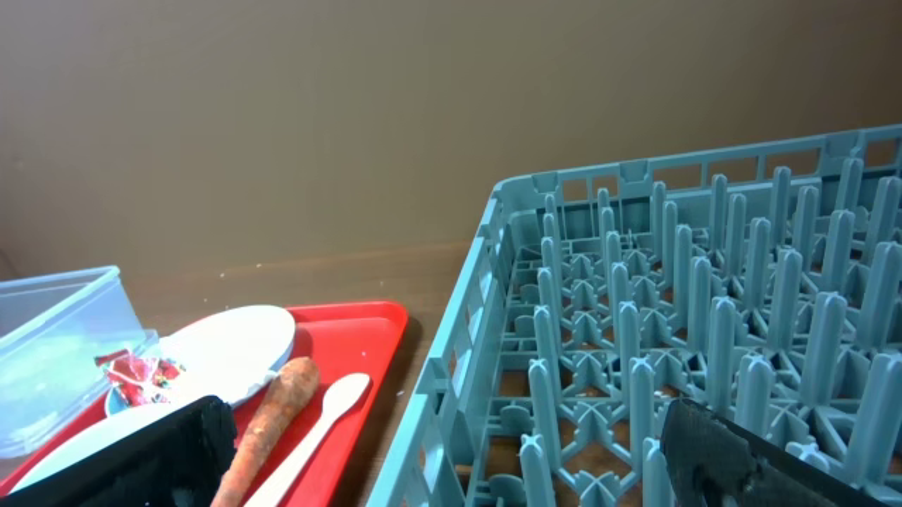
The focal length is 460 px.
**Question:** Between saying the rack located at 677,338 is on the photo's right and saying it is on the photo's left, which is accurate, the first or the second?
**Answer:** the first

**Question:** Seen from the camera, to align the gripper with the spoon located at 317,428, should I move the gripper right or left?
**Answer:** left

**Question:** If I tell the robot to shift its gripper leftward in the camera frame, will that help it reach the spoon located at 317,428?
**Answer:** yes

